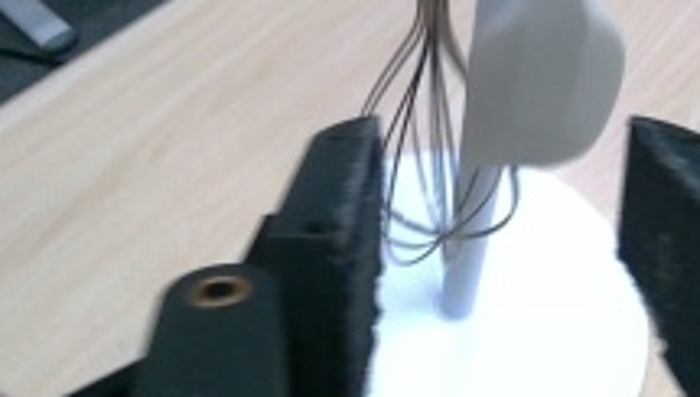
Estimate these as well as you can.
### How far does the point at [630, 11] lie from the point of view of this shot? In metres, please. Digits only.
0.526

### Seen from the camera, which is farther off, the point at [294, 209] or the point at [144, 109]?
point at [144, 109]

### Check whether the point at [125, 115] lies at a greater depth than the point at [11, 8]. Yes or no?
no

